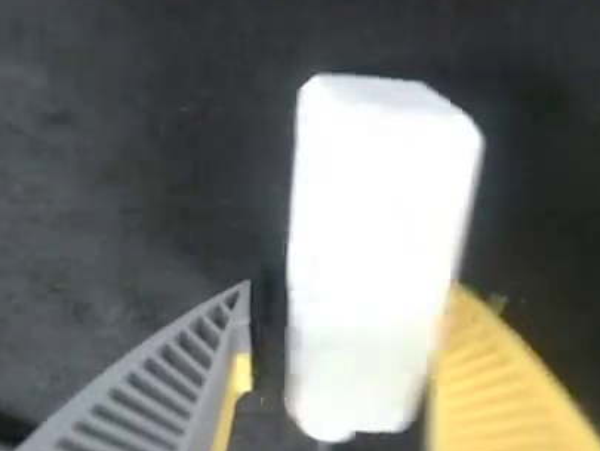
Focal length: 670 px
Operator: How far apart, point to point, are point (437, 129) and the white block at (382, 195), in mm? Return JSON.
Robot: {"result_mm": 12}
Operator: How far apart, point to point, are point (260, 67) and point (271, 423), in mm? Return JSON.
Robot: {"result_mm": 73}
Operator: How far apart, point to point, are point (36, 198) and point (542, 55), in mm? Return JSON.
Robot: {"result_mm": 94}
Operator: How far apart, point to point, are point (169, 337) and point (568, 184), in mm? Return JSON.
Robot: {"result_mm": 75}
Operator: Estimate depth: point (169, 337). Report lengths in mm. Return JSON.
Robot: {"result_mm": 108}
